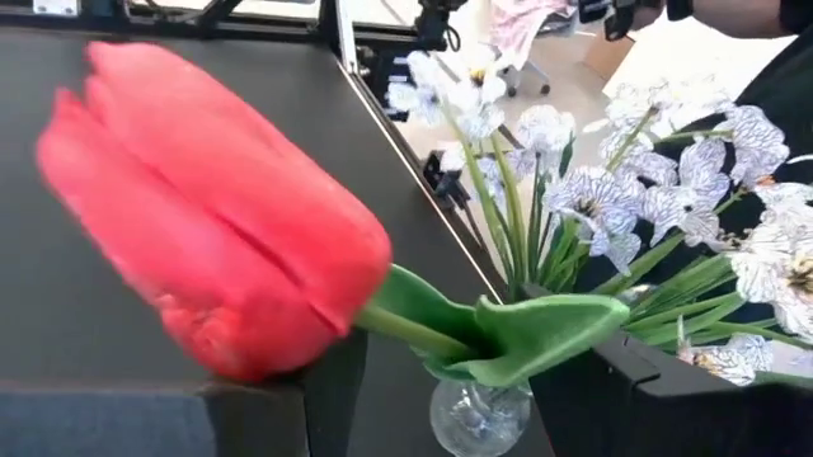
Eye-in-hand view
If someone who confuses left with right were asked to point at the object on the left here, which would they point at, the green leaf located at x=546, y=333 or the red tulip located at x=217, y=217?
the green leaf
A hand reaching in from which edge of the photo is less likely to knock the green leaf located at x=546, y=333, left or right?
left
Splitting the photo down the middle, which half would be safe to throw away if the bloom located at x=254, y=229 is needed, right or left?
right
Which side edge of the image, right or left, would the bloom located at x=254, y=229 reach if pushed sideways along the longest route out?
right
